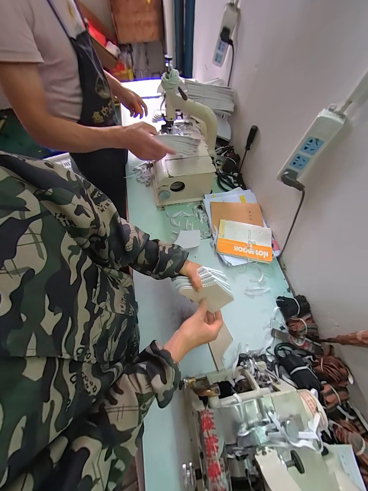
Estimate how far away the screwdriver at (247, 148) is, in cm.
70.3
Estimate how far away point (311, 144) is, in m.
0.38
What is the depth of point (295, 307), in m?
0.51
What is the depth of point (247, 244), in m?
0.61
